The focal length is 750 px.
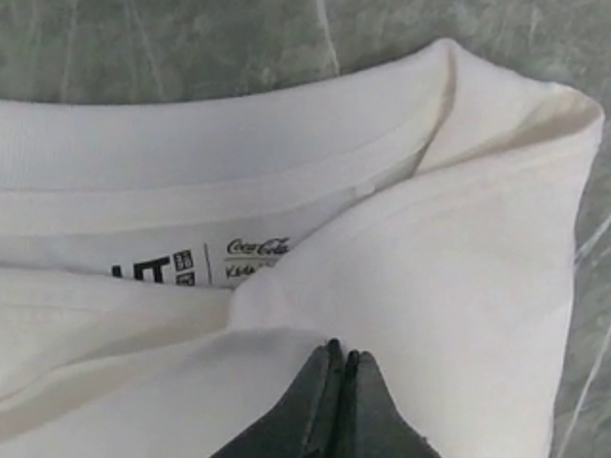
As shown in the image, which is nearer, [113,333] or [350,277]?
[113,333]

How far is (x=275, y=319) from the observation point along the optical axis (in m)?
0.201

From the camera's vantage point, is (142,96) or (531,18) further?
(531,18)

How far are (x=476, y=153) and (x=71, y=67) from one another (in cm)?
11.1

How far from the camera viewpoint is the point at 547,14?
0.224 metres

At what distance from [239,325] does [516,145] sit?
9.6 cm

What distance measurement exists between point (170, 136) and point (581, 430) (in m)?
0.210

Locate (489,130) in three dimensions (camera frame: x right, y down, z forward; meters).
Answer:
(0.054, -0.028, 0.215)

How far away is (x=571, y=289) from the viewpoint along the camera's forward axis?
24.2cm

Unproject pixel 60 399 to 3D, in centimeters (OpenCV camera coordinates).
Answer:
(-5.9, 4.1, 18.3)

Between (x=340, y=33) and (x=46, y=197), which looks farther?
(x=340, y=33)

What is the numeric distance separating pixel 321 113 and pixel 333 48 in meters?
0.017

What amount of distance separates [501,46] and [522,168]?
0.123 feet

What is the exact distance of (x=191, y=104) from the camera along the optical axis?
0.185 meters

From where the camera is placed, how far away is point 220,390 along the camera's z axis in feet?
0.657

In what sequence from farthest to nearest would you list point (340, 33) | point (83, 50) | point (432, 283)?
point (432, 283), point (340, 33), point (83, 50)

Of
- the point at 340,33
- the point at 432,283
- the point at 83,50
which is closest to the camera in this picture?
the point at 83,50

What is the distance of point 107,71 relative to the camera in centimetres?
17.5

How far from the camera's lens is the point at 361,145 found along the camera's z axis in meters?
0.205

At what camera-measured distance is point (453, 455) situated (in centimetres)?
24.4

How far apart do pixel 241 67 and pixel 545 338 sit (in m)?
0.135

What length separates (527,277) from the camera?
0.764 ft

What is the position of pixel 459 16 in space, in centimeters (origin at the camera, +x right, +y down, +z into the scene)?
(4.4, -6.0, 21.1)
